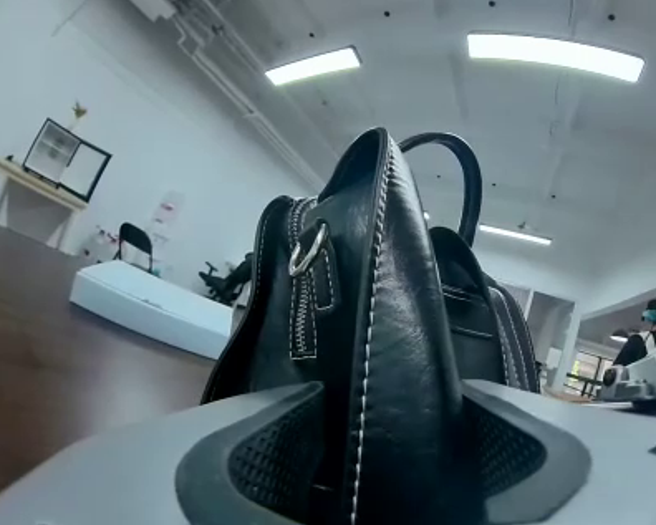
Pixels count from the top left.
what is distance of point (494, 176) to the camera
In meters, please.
3.671 m
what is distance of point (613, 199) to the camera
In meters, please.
2.328 m
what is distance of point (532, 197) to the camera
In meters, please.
3.565 m
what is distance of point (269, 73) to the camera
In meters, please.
2.526 m
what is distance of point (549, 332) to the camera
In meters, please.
3.961 m
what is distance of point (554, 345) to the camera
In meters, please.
3.810 m
